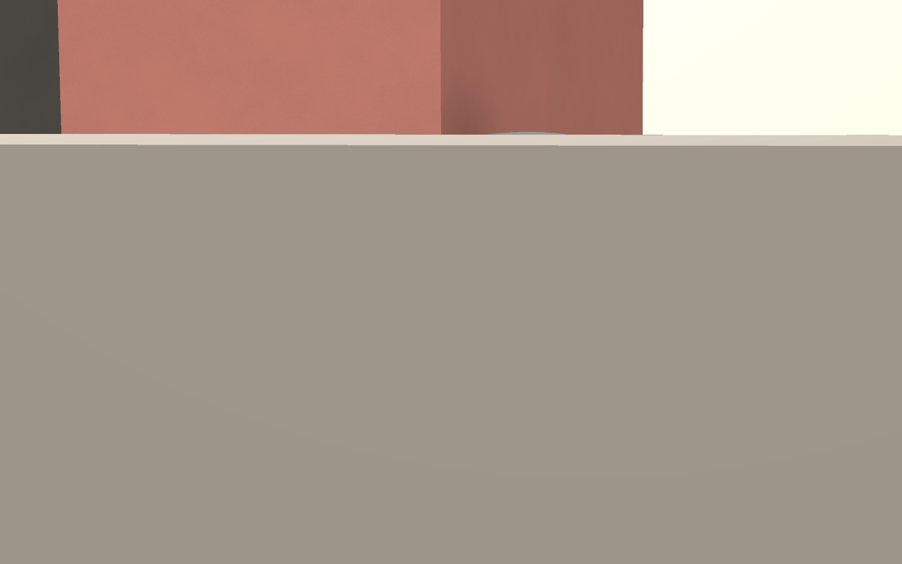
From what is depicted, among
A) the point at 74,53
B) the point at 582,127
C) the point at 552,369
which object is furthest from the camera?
the point at 582,127

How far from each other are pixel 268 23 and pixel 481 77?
0.107 meters

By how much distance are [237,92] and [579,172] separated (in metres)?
0.550

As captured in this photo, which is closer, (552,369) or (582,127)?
(552,369)

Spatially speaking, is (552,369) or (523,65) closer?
(552,369)

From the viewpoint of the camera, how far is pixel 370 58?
169.9 cm

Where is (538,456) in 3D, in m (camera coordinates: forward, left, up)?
(1.222, -0.030, -0.059)

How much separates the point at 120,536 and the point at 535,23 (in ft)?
2.060

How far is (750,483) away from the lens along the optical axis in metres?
1.221

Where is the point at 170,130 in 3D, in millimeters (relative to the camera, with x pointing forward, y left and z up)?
(1745, 135, 73)

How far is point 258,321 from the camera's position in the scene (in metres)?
1.215

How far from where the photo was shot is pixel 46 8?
457.7 centimetres

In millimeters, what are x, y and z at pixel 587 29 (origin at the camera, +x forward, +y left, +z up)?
(1878, -71, 131)

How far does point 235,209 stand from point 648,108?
3.979 metres

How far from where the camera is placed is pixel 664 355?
3.979 feet

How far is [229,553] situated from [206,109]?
0.533 meters

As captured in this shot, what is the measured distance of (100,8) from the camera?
174.5cm

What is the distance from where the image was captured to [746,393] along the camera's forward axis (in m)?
1.215

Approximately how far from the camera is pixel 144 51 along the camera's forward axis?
1741mm

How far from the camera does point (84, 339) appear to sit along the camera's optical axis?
4.000 feet

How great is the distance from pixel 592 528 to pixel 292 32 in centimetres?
53.8

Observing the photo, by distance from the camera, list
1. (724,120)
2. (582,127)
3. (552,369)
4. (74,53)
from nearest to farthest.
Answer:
(552,369) < (74,53) < (582,127) < (724,120)
